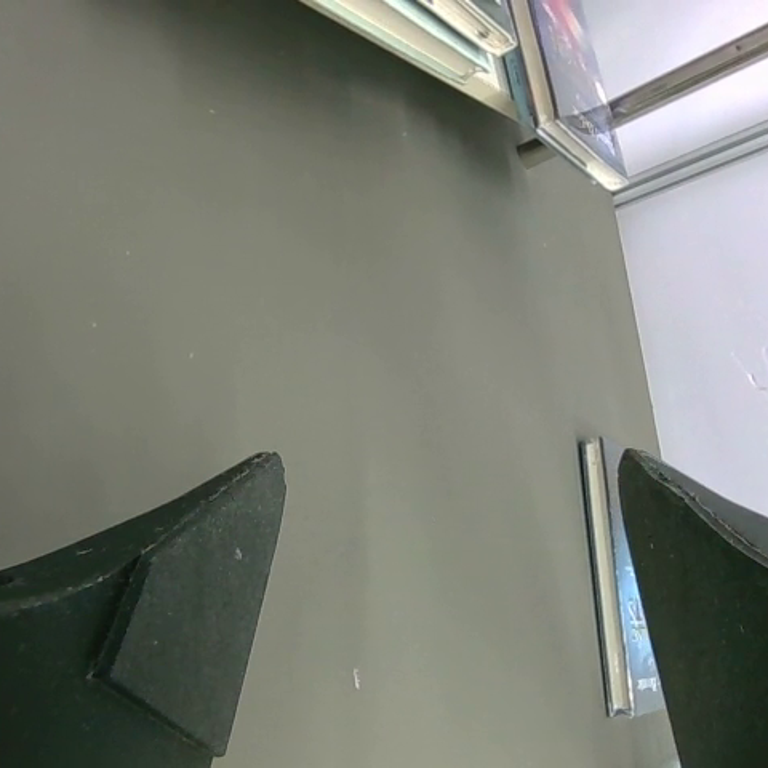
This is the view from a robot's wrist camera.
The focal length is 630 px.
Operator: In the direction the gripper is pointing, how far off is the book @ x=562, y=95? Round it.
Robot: 13 in in the pointing direction.
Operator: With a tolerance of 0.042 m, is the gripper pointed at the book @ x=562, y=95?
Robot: No
